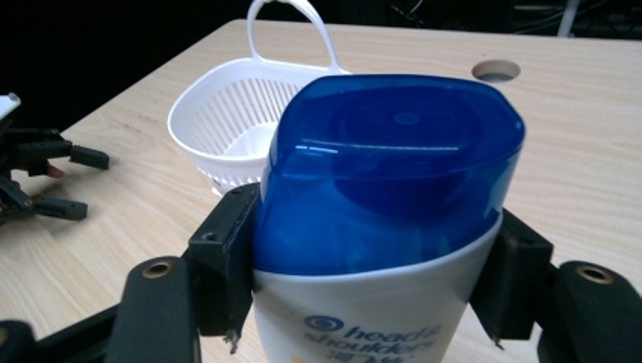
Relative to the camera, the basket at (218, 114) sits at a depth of 30.7 cm.
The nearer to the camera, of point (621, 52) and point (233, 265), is point (233, 265).
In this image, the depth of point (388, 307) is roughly 6.9 cm.
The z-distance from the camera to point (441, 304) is 7.3 cm.
